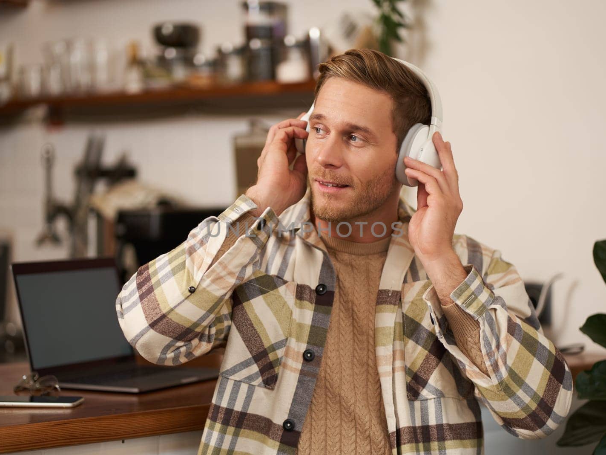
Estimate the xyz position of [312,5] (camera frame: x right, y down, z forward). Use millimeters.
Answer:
(42, -943, 3221)

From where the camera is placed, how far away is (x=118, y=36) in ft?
12.2

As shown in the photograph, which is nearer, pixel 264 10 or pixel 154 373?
pixel 154 373

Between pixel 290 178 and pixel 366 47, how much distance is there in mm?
1378

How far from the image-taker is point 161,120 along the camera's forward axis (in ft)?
12.0

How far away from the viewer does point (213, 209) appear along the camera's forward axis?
324 centimetres

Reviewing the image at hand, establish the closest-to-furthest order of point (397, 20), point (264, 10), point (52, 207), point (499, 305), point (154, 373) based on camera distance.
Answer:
point (499, 305), point (154, 373), point (397, 20), point (264, 10), point (52, 207)

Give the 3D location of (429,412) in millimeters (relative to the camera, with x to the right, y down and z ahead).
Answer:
(221, 321, 1314)

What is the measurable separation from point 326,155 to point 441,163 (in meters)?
0.21

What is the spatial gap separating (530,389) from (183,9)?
2814mm

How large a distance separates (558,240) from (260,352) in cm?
98

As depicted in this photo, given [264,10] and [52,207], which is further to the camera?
[52,207]

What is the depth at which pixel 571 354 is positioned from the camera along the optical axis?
1.84m

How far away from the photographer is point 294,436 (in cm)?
129

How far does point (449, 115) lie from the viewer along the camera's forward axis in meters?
2.23

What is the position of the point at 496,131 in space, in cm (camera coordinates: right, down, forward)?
(53, -27, 209)

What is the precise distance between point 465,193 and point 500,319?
995 millimetres

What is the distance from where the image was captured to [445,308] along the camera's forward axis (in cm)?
125

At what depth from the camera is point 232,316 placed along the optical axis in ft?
4.40

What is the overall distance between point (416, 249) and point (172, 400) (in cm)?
52

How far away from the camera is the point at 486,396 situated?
49.2 inches

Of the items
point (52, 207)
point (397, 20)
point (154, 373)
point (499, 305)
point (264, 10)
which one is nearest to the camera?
point (499, 305)

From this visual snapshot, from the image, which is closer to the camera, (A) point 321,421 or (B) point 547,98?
(A) point 321,421
